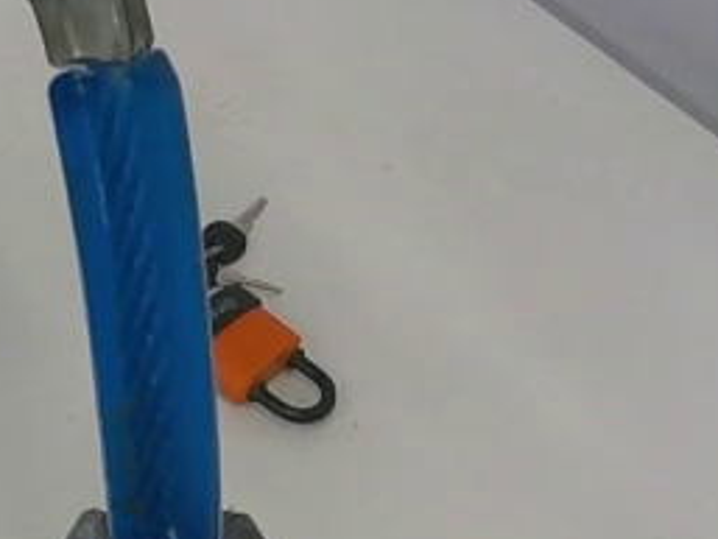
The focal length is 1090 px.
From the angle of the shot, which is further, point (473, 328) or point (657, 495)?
point (473, 328)

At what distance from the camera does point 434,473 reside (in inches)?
17.77

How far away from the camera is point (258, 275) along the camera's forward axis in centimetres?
52.1

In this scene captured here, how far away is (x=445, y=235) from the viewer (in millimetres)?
558

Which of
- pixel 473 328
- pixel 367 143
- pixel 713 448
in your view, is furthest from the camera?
pixel 367 143

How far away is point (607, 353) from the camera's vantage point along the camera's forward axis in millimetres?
515

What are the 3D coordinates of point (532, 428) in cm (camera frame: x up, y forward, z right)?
(-6.9, 47.6, 7.3)

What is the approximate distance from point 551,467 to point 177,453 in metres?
0.376

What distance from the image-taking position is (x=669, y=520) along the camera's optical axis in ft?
1.479

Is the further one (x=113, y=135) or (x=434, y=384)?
(x=434, y=384)

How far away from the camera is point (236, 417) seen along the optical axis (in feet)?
1.499

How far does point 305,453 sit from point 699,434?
0.559 feet

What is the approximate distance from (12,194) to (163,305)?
0.468m

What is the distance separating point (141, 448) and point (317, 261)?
429 millimetres

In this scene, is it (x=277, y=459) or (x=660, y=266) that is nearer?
(x=277, y=459)

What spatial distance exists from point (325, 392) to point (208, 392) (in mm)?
361

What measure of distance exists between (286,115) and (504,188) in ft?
0.407

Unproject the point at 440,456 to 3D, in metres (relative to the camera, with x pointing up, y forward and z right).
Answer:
(-0.078, 0.458, 0.033)

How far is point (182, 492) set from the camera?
0.106 meters

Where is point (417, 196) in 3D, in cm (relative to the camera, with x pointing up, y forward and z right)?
(3.6, 57.7, 2.8)

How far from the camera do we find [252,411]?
1.512 feet

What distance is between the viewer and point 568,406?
0.489m

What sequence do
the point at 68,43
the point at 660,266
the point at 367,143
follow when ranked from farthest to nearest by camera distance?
the point at 367,143
the point at 660,266
the point at 68,43
